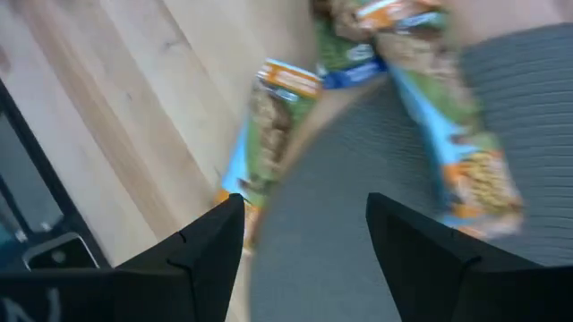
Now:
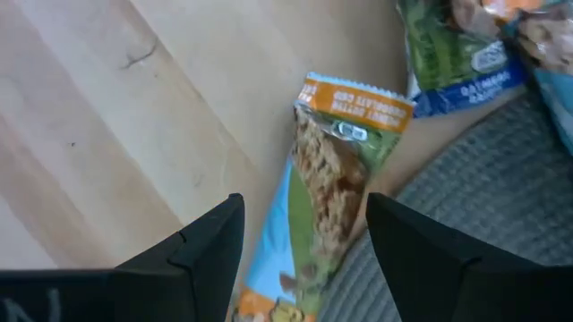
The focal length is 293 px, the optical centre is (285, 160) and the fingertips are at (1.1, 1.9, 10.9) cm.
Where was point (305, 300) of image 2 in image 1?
[253, 196]
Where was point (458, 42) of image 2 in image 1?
[341, 43]
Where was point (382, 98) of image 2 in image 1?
[305, 76]
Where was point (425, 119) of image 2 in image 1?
[333, 90]
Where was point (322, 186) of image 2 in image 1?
[264, 126]
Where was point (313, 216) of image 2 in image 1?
[258, 144]
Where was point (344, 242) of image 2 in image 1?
[276, 162]
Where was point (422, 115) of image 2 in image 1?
[330, 88]
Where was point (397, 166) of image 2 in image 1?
[316, 120]
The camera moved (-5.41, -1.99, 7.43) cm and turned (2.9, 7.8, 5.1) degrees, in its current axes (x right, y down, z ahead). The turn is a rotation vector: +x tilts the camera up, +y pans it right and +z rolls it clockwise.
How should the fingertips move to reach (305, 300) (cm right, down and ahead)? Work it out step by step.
In image 1: (253, 196)
Lens distortion: small
With the camera's turn undone = (253, 196) rotated by (-2.9, -7.8, -5.1) degrees = (216, 217)
Parallax in x = 216 − 305 = -89 px
Pixels from centre = 216 − 285 = -69 px
Depth = (focal length × move right − pixels from centre × move ahead) / parallax = (293 × (-5.41) − (-69) × 7.43) / (-89) = (-1585.13 − (-512.67)) / (-89) = -1072.46 / (-89) = 12.1 cm
Right of the camera = (x − centre x) × depth / focal length = (305 − 285) × 12.1 / 293 = 0.8 cm
Down from the camera = (y − centre y) × depth / focal length = (300 − 160) × 12.1 / 293 = 5.8 cm
From the fingertips = (right, down, depth) − fingertips = (0.8, 5.8, 12.1) − (1.1, 1.9, 10.9) = (-0.3, 3.9, 1.2) cm
Between the fingers? no
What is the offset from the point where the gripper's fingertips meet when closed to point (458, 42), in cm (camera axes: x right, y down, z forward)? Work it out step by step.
In image 1: (341, 43)
Lens distortion: small
With the camera's turn undone = (341, 43) rotated by (-2.9, -7.8, -5.1) degrees = (290, 59)
Parallax in x = 290 − 458 = -168 px
Pixels from centre = 290 − 285 = 5 px
Depth = (focal length × move right − pixels from centre × move ahead) / parallax = (293 × (-5.41) − 5 × 7.43) / (-168) = (-1585.13 − 37.15) / (-168) = -1622.28 / (-168) = 9.7 cm
Right of the camera = (x − centre x) × depth / focal length = (458 − 285) × 9.7 / 293 = 5.7 cm
Down from the camera = (y − centre y) × depth / focal length = (42 − 160) × 9.7 / 293 = -3.9 cm
From the fingertips = (right, down, depth) − fingertips = (5.7, -3.9, 9.7) − (1.1, 1.9, 10.9) = (4.6, -5.8, -1.2) cm
Between the fingers? no
